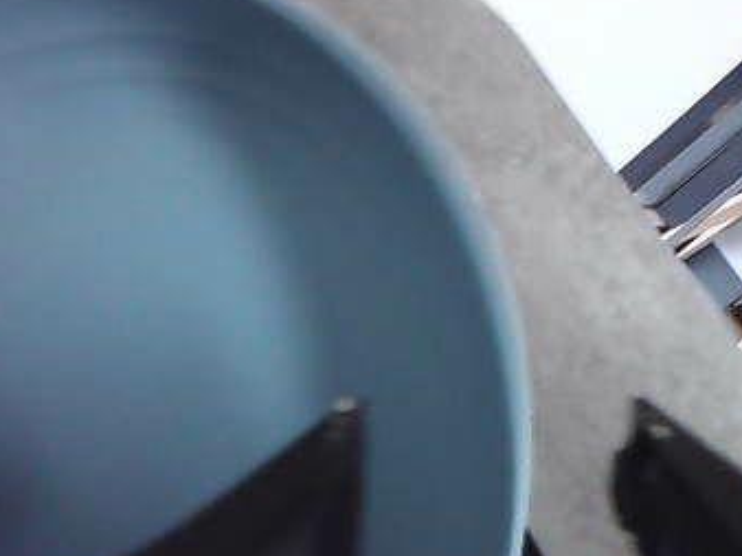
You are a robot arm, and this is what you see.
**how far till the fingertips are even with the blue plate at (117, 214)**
10.7 centimetres.

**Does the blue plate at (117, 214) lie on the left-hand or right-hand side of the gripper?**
Left.

